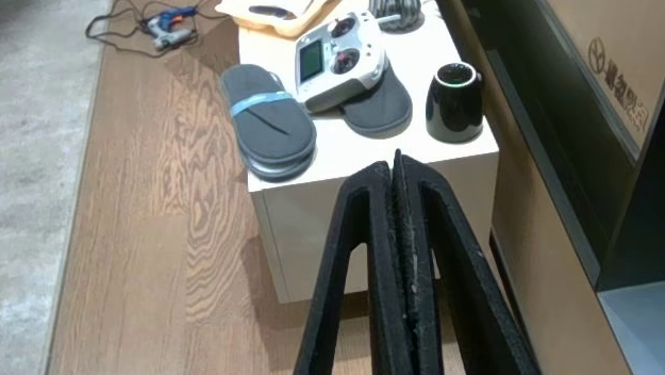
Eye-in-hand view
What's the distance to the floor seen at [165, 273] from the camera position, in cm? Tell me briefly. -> The depth of the floor seen at [165, 273] is 141.8 cm.
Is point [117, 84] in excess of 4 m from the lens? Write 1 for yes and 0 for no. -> 0
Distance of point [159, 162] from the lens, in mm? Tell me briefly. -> Relative to the camera, point [159, 162] sits at a depth of 1647 mm.
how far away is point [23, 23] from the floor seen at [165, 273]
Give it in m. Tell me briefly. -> The 3D distance between the floor seen at [165, 273] and point [23, 23] comes to 1.156 m.
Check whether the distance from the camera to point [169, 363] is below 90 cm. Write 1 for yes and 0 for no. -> 0
